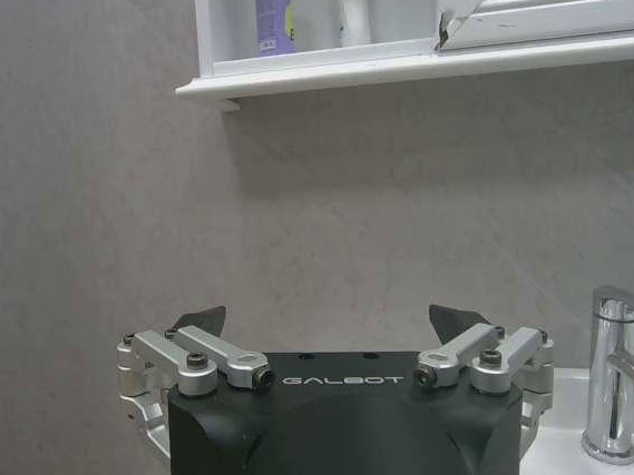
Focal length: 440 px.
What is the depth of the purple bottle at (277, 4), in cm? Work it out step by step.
True span: about 3.9 cm
Edge pixels: (257, 6), (290, 4)
Span in pixels = sqrt((290 - 257)^2 + (6 - 4)^2) = 33 px
Depth = focal length * true span / span in pixels = 440 * 3.9 / 33 = 52.0 cm
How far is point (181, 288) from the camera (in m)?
0.653
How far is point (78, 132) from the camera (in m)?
0.659
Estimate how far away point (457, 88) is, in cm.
54.3
